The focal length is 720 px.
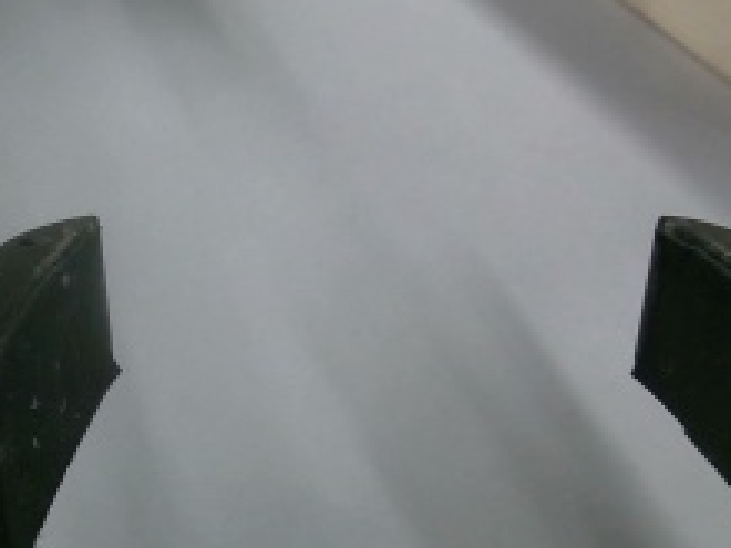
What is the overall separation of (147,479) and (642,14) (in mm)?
150

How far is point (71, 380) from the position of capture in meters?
0.083

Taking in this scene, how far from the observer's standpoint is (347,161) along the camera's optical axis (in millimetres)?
167

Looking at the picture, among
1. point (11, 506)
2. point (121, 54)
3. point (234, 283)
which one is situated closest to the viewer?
point (11, 506)

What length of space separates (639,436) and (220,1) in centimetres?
15.2

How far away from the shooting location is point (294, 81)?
0.590 feet

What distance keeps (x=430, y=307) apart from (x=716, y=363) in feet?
0.228

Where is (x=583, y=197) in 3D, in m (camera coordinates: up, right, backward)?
(0.016, 0.046, -0.153)

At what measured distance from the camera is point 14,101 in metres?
0.192

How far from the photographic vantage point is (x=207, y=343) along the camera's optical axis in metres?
0.152

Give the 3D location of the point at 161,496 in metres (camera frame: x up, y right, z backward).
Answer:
(-0.043, -0.039, -0.139)

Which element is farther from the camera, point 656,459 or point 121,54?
point 121,54

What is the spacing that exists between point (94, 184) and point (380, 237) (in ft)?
0.243

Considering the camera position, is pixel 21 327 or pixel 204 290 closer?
pixel 21 327

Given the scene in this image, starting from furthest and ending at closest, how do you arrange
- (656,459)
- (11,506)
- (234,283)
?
1. (234,283)
2. (656,459)
3. (11,506)

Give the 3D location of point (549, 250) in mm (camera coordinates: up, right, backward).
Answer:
(5, 37, -149)

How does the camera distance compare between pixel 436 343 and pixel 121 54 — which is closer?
pixel 436 343

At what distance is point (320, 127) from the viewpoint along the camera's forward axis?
0.565ft

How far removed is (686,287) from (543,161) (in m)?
0.076

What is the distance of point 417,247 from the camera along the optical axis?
154 millimetres

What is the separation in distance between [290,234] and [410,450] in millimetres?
54

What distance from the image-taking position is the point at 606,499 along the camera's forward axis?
12.7cm

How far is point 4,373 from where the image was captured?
67mm
